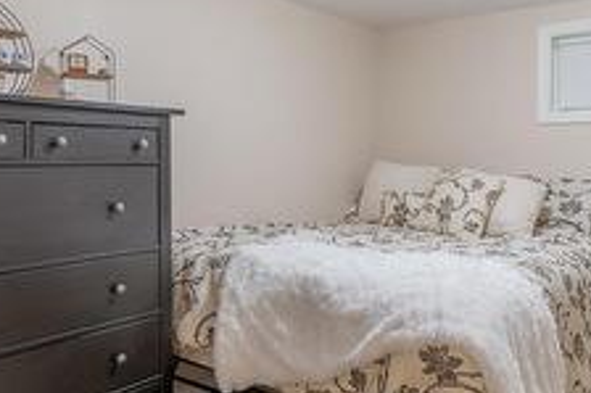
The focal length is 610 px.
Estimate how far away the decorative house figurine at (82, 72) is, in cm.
247.7
